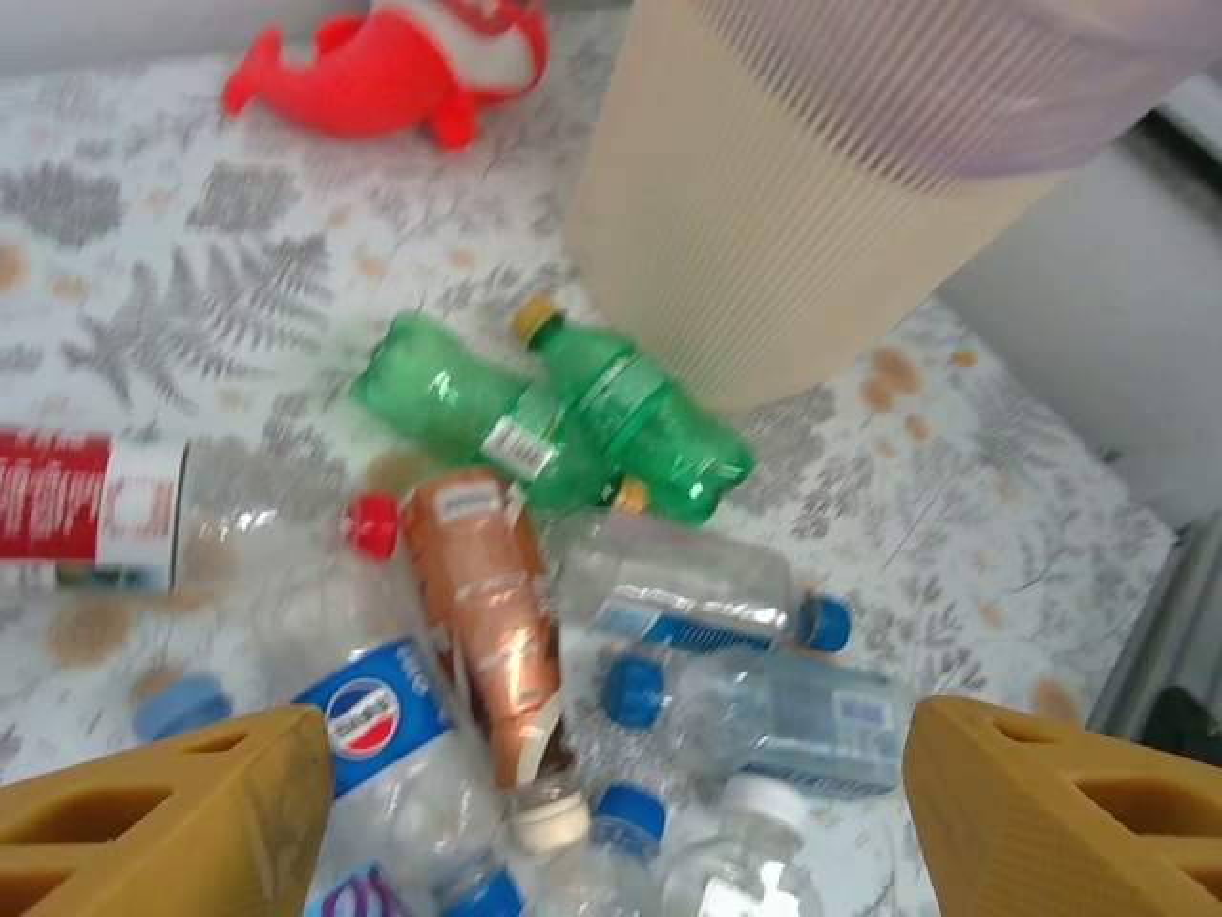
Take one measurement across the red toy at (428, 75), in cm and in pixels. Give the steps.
True size ≈ 20.6 cm
Edges: (231, 75), (543, 75)
Size in the image = 543 - 231 = 312 px
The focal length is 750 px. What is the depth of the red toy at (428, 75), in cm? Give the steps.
Distance = focal length · true size / size in the image = 750 · 20.6 / 312 = 49.5 cm
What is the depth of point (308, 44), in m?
0.51
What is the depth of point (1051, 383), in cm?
76.9
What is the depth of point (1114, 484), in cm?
62.6
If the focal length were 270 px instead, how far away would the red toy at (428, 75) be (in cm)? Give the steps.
Distance = focal length · true size / size in the image = 270 · 20.6 / 312 = 17.8 cm
